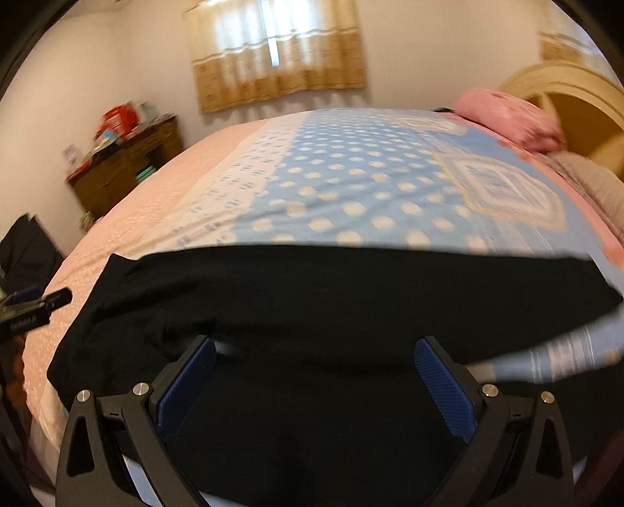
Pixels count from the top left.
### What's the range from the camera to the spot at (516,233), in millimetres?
276 millimetres

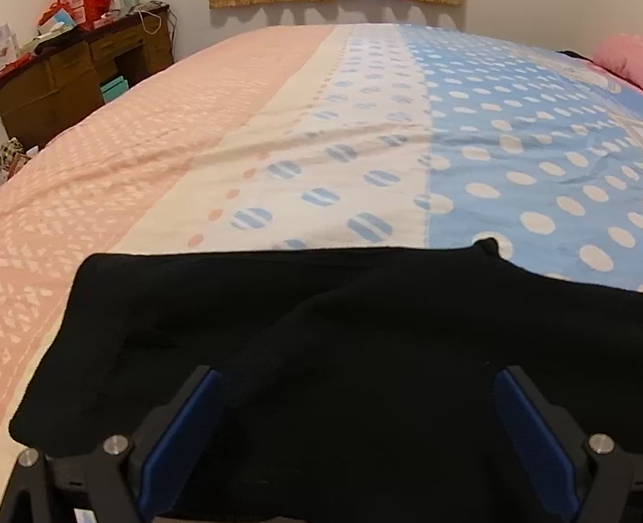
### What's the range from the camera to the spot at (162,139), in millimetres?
379 millimetres

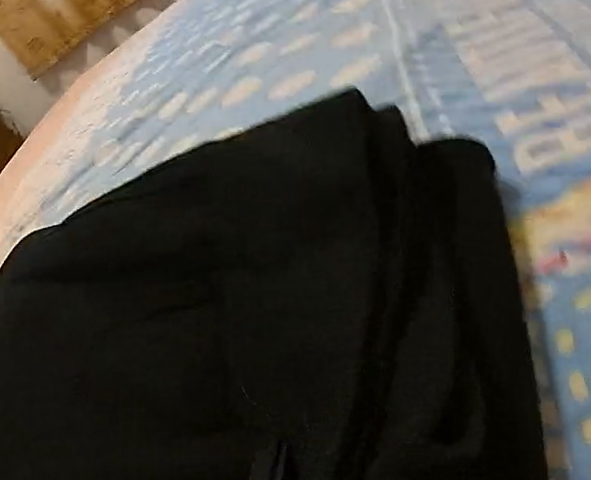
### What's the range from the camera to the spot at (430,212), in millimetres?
132 millimetres

